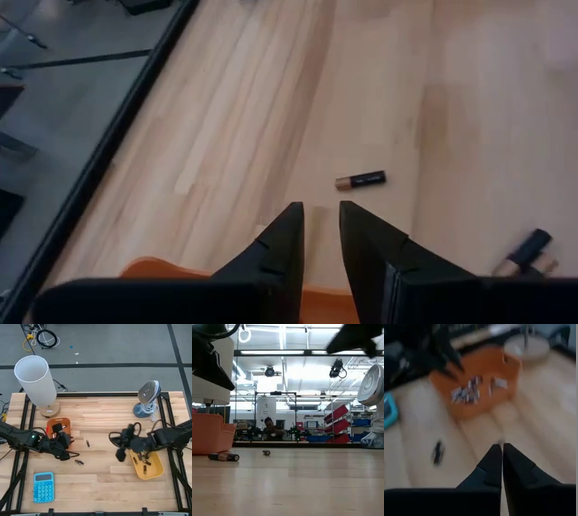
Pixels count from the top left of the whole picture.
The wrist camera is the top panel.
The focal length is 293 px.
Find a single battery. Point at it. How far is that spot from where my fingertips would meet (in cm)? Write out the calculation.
Where the fingertips would meet: at (318, 215), depth ≈ 11.0 cm
Single battery: at (361, 181), depth ≈ 25.1 cm
Ahead = object depth − fingertip depth = 25.1 − 11.0 = 14.1 cm
Right of the fingertips ≈ 5.1 cm
Down from the fingertips ≈ -0.5 cm
Distance = √(ahead² + right² + down²) = √(14.1² + 5.1² + (-0.5)²) = 15.0 cm
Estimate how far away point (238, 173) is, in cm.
31.2
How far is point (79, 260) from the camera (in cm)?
33.6
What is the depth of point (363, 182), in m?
0.251
